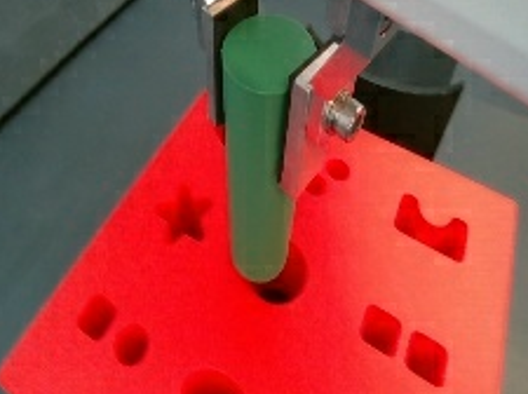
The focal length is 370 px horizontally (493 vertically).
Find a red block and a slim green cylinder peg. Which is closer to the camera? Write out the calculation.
Red block: at (369, 374), depth ~ 18.6 cm
Slim green cylinder peg: at (259, 57), depth ~ 12.4 cm
Compare the depths: 12.4 < 18.6
Answer: slim green cylinder peg
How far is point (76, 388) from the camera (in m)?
0.19
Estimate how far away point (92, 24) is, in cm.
41.2
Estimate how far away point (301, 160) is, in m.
0.12
